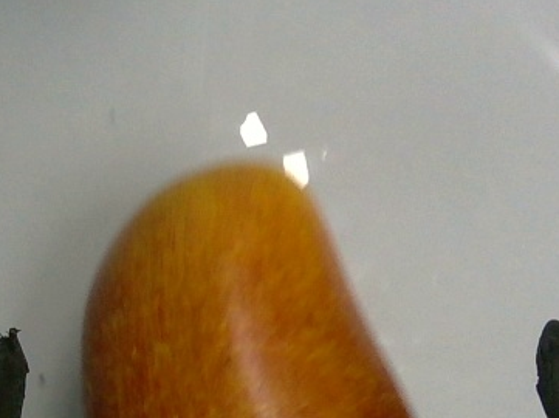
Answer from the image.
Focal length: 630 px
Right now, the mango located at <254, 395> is 0.006 m from the gripper tips.
